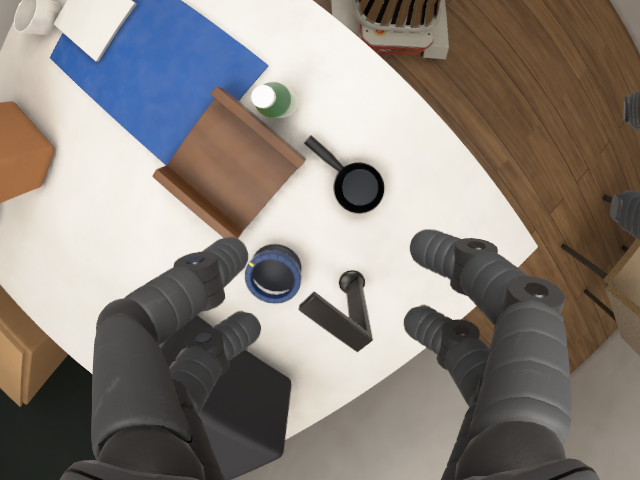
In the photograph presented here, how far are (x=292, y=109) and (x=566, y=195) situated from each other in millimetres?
1694

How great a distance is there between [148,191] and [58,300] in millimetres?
572

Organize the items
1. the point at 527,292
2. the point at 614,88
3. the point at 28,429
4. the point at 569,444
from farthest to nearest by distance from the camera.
the point at 569,444 → the point at 28,429 → the point at 614,88 → the point at 527,292

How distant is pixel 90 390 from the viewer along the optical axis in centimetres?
189.9

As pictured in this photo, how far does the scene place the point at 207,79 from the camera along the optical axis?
1.823 feet

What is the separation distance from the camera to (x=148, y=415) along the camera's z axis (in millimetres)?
42

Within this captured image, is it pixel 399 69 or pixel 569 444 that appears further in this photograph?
pixel 569 444

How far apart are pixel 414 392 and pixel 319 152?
42.18 inches

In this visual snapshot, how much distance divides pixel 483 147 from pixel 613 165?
101.1cm

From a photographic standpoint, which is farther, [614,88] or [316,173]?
[614,88]

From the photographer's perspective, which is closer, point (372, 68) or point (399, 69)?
point (372, 68)

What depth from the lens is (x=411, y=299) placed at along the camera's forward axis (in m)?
0.74

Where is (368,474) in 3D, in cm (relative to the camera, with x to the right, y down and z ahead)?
(19.3, 93.2, 101.9)

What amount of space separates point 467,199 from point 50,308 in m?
1.29

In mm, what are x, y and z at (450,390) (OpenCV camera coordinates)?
(493, 569, 1044)

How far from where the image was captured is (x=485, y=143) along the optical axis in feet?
4.41

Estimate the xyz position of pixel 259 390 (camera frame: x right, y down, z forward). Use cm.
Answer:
(-14.8, 36.7, 70.9)

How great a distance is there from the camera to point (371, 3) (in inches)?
34.46

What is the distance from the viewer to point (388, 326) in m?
0.77

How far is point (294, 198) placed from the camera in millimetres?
653

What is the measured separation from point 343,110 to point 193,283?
56.4 centimetres

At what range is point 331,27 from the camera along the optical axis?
1.711ft

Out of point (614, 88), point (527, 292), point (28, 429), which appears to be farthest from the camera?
point (28, 429)
